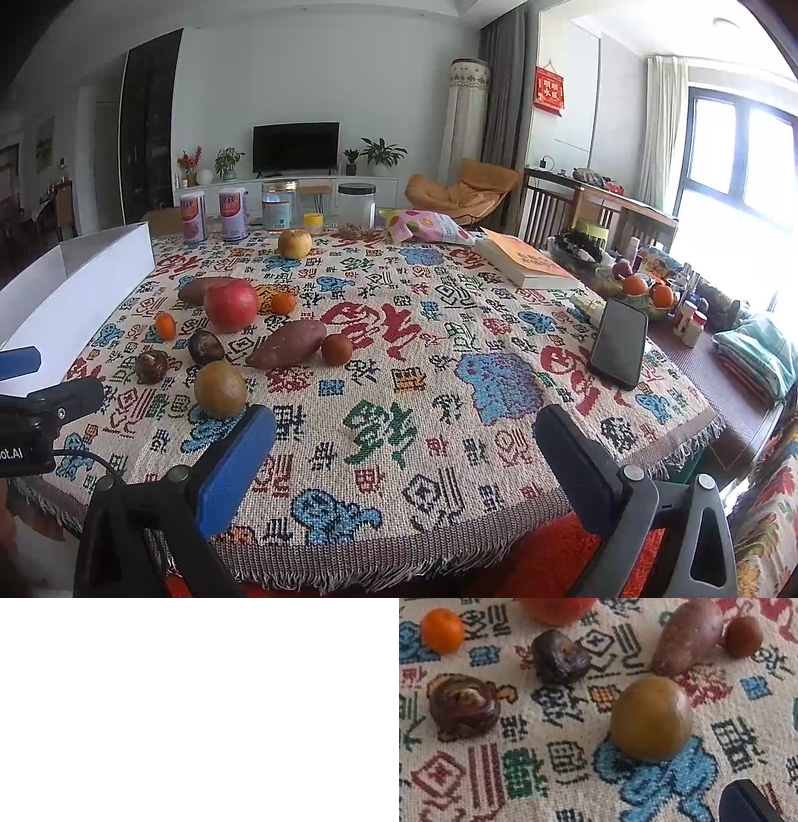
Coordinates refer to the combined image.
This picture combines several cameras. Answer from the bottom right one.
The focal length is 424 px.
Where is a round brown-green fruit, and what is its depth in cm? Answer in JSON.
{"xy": [651, 718], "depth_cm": 21.4}
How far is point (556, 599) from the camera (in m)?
0.294
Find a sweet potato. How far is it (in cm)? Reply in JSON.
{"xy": [686, 638], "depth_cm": 27.1}
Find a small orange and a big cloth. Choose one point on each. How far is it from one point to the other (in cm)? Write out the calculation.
Small orange: pixel (443, 631), depth ≈ 28.7 cm
Big cloth: pixel (685, 810), depth ≈ 21.3 cm
Gap in the image plane ≈ 17.9 cm
Depth gap = 28.7 - 21.3 = 7.4 cm
Straight-line distance = √(gap in the image plane² + depth gap²) = √(17.9² + 7.4²) = 19.4 cm
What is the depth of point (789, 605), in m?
0.353
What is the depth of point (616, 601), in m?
0.351
